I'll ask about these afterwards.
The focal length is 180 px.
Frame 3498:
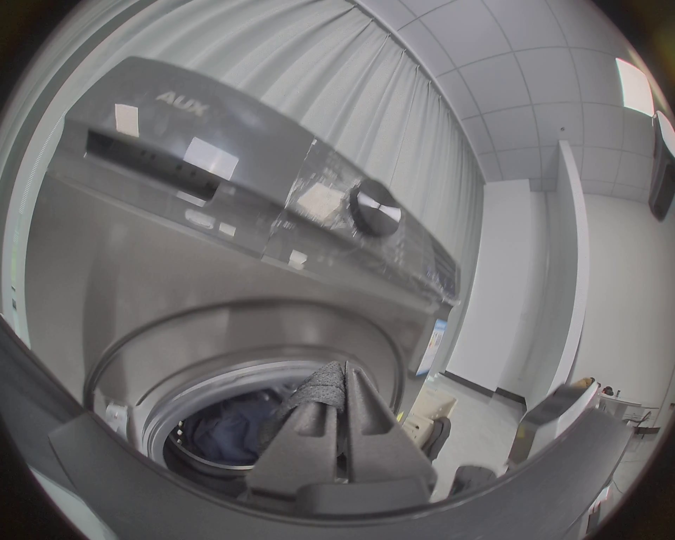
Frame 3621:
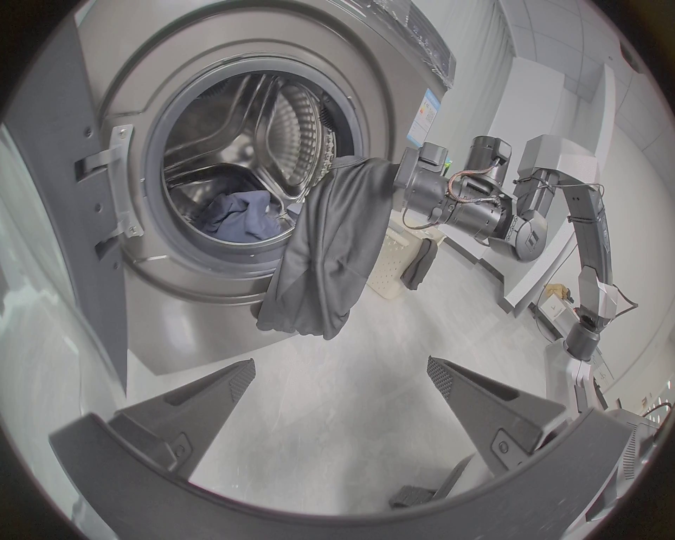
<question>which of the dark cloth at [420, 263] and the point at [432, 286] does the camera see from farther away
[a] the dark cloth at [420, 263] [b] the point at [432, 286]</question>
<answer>[b] the point at [432, 286]</answer>
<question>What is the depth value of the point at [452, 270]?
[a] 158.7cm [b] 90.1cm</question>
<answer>[a] 158.7cm</answer>
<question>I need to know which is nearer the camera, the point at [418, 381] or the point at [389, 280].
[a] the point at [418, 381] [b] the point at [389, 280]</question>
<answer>[a] the point at [418, 381]</answer>
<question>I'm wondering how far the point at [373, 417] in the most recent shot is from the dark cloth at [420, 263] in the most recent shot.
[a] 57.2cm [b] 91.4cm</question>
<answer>[a] 57.2cm</answer>
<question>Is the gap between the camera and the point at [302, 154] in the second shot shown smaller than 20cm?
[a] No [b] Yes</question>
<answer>[a] No</answer>
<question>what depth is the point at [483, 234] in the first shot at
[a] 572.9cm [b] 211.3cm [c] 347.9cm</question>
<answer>[b] 211.3cm</answer>
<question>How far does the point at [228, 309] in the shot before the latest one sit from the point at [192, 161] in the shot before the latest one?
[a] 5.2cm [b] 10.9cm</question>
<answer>[b] 10.9cm</answer>
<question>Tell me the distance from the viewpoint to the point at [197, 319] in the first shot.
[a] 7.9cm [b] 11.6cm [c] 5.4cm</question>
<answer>[b] 11.6cm</answer>
